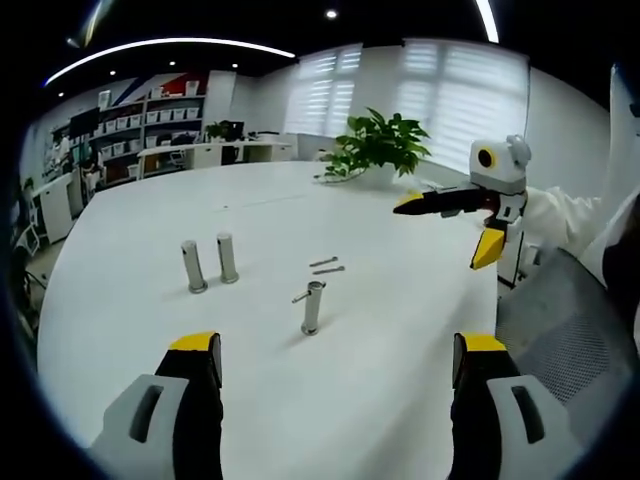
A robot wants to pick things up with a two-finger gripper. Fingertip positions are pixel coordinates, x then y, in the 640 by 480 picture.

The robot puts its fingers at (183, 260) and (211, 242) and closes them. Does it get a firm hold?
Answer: No

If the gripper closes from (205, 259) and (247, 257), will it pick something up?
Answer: Yes

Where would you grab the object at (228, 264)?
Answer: [[211, 259], [242, 256]]

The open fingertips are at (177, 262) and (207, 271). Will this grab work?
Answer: Yes

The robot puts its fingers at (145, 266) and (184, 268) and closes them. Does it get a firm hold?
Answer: No

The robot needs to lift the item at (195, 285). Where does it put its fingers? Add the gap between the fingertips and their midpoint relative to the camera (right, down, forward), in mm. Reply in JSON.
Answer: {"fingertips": [[177, 269], [208, 262]], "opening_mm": 41, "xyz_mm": [-168, 26, 212]}

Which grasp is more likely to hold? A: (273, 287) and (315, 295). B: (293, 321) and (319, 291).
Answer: B

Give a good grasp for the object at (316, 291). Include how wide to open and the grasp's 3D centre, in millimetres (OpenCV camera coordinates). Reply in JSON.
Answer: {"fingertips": [[286, 299], [330, 310]], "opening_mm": 45, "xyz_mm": [-25, 60, 201]}

